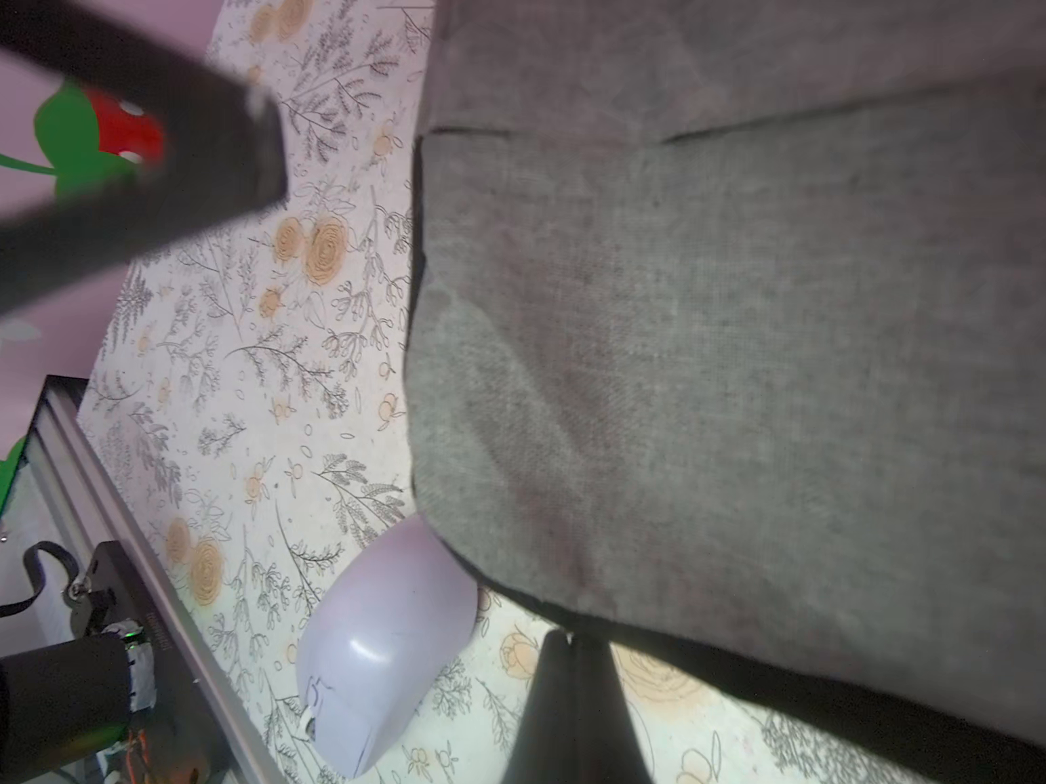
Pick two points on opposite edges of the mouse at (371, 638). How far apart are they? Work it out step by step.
True span ≈ 5.6 cm
Endpoints: (320, 601), (432, 682)
Apparent span = √((432 - 320)² + (682 - 601)²) = 138 px
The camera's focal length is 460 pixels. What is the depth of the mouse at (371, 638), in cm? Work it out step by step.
Depth = focal length · true span / apparent span = 460 · 5.6 / 138 = 18.7 cm
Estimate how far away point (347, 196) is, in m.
0.27
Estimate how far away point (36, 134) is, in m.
0.37
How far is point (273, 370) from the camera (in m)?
0.28
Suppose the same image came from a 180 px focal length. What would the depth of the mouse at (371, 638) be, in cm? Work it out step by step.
Depth = focal length · true span / apparent span = 180 · 5.6 / 138 = 7.3 cm
